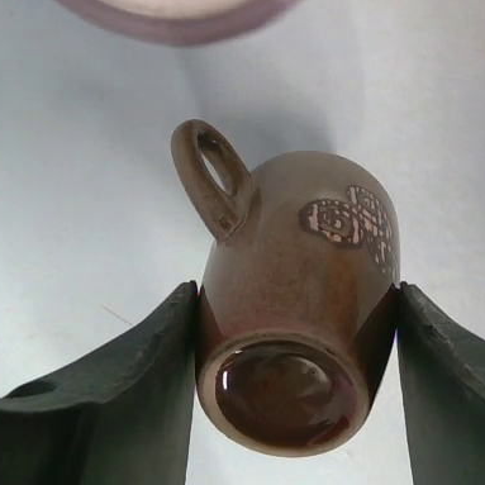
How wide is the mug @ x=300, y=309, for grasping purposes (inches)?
About 2 in, judging by the image.
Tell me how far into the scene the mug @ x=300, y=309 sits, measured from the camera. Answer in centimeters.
Around 11 cm.
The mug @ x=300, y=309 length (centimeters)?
Somewhere around 8 cm.
